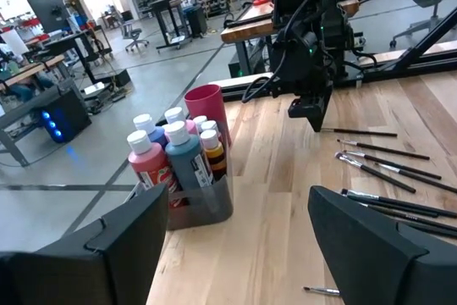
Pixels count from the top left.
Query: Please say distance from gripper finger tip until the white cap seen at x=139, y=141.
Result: 28.0 cm
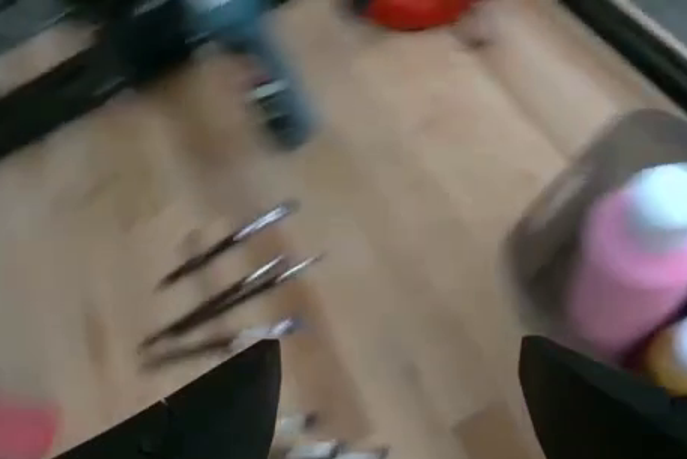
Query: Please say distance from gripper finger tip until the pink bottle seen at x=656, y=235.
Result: 13.3 cm
